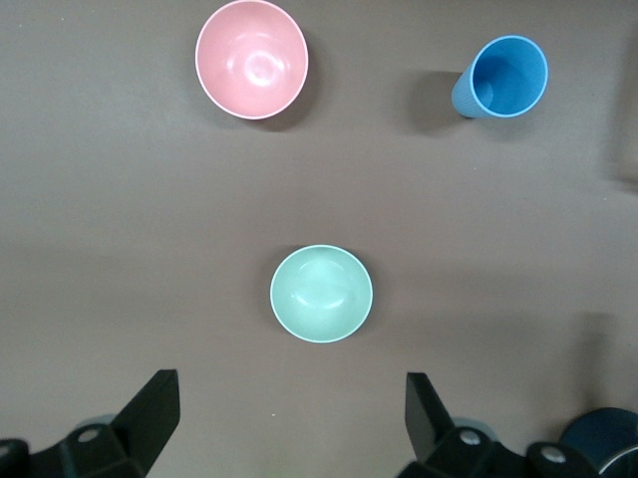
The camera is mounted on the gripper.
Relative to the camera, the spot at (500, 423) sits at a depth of 579 mm.
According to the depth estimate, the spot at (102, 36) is 504 mm from the camera.
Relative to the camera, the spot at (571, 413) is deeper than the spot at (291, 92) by 95 mm.
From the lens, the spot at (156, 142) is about 526 mm away.
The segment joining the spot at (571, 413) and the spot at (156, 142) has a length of 721 mm.
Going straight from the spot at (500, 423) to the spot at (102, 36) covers 788 mm.
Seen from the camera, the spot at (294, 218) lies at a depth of 539 mm.
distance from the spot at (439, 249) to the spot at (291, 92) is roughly 289 mm
